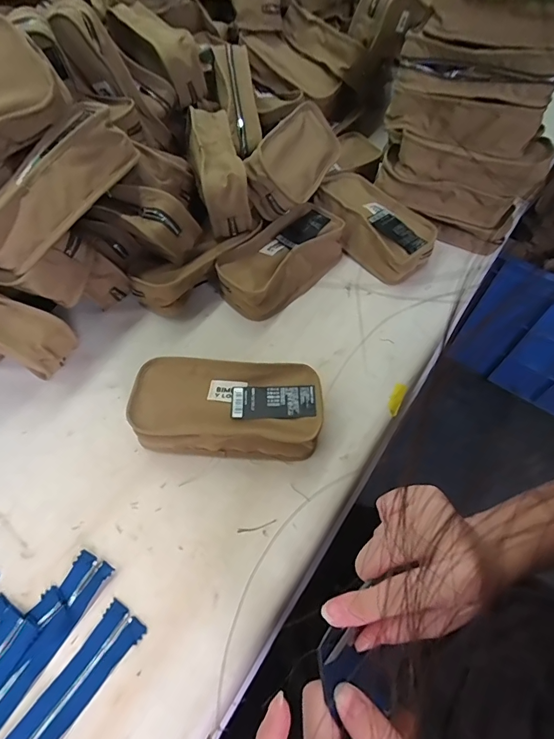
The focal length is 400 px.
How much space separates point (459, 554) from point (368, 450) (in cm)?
18.8

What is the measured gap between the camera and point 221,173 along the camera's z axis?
0.472 meters

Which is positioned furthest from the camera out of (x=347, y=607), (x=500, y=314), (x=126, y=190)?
(x=500, y=314)

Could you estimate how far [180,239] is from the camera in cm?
46.5

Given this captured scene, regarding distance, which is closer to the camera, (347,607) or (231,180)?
(347,607)

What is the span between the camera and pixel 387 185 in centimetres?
57.3

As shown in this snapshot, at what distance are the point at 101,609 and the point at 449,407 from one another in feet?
4.071

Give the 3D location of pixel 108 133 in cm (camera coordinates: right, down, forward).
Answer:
(-16.8, -23.5, 39.7)

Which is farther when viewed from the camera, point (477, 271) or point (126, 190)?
point (477, 271)

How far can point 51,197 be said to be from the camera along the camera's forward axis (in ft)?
1.281

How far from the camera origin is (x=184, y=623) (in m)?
0.337

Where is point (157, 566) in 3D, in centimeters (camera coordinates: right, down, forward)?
(-10.8, 17.8, 36.0)

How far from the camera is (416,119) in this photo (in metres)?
0.542

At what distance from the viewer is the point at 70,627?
0.334 meters

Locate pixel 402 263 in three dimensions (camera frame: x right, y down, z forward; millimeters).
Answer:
(162, -138, 515)

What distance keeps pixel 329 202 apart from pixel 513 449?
3.669 ft

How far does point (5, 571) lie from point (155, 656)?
6.18 inches

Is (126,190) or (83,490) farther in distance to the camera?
(126,190)

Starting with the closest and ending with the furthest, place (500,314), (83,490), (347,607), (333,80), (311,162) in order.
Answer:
(347,607) < (83,490) < (311,162) < (333,80) < (500,314)

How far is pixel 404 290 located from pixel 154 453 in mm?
387

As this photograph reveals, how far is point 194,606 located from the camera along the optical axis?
0.344 metres

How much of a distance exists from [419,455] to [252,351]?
1077 mm

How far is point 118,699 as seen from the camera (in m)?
0.311
